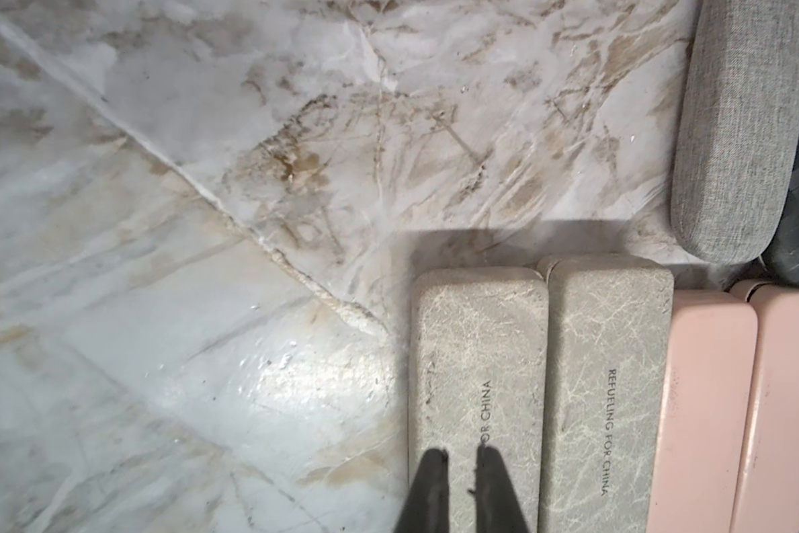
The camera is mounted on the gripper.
Looking at this frame, should the TCP go left to align with the grey fabric case located at (748, 68)?
=> nope
What forward advance puts the fingertips level with the grey fabric case located at (748, 68)? Roughly is fine.
=> 18 centimeters
